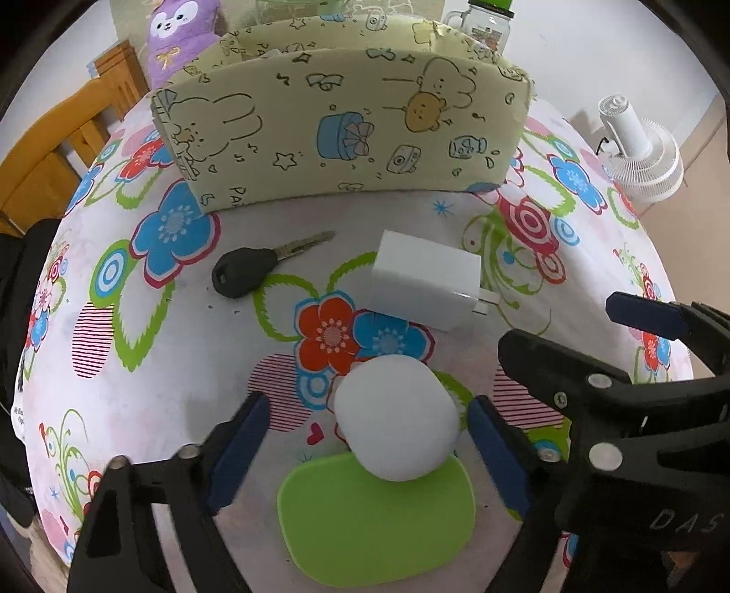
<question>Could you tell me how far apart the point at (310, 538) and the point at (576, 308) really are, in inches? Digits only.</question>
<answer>8.3</answer>
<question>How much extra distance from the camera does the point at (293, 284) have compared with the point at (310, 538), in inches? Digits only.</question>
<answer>1.9</answer>
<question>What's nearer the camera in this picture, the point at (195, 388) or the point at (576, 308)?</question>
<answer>point at (195, 388)</answer>
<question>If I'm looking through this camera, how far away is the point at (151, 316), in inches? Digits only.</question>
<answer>5.3</answer>
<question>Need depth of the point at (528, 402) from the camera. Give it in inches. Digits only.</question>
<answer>5.2</answer>
